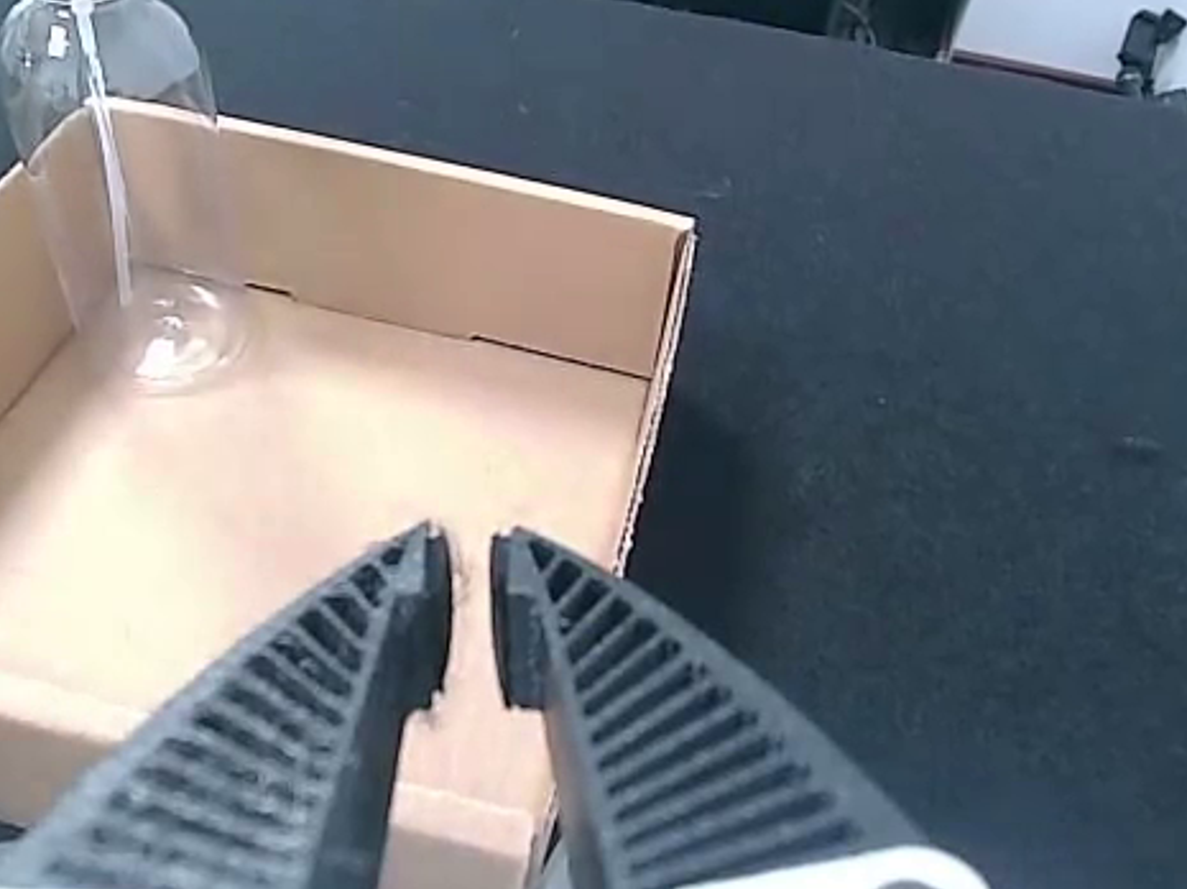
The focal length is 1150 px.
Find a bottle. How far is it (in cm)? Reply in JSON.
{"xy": [88, 42], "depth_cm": 22.1}
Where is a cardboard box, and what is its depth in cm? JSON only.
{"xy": [3, 545], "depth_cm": 25.0}
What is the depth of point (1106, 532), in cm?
26.8
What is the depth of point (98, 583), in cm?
24.5
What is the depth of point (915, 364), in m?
0.301
